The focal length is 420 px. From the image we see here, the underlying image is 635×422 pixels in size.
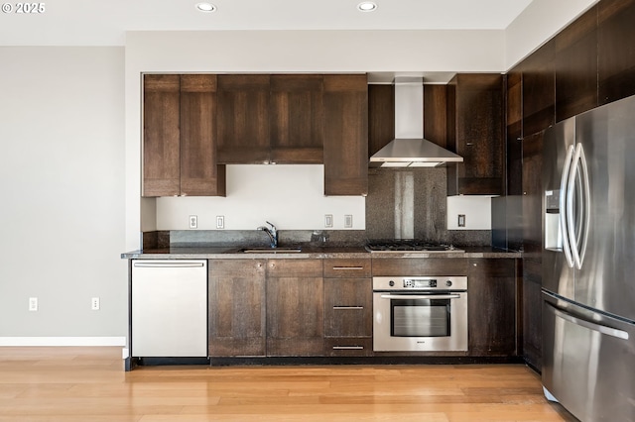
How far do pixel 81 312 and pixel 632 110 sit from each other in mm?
4410

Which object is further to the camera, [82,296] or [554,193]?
[82,296]

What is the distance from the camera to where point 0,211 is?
3.90 metres

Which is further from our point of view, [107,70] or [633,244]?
[107,70]

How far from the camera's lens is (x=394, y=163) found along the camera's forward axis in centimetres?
375

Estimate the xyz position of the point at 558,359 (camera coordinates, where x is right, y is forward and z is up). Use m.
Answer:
(1.43, 2.48, -0.88)

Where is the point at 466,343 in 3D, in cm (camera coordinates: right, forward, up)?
(120, 334, -106)

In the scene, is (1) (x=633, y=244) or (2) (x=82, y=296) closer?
(1) (x=633, y=244)

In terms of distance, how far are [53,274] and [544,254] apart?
4144mm

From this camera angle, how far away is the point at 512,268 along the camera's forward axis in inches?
132

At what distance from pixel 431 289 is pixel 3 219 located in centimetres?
394

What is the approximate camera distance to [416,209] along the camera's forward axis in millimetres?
3949

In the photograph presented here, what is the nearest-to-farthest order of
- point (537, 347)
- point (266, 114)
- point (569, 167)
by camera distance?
point (569, 167) → point (537, 347) → point (266, 114)

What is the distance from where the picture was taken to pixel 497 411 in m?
2.61

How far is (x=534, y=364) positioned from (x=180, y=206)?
10.7ft

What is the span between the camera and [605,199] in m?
2.04

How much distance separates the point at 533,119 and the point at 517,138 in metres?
0.27

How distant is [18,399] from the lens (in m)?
2.80

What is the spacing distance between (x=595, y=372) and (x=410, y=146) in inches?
83.9

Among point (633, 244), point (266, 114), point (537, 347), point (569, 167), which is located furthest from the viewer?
point (266, 114)

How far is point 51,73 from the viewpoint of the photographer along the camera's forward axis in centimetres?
392

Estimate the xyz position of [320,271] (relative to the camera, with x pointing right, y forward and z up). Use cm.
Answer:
(3, 335, -49)

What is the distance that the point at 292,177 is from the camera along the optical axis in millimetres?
3963
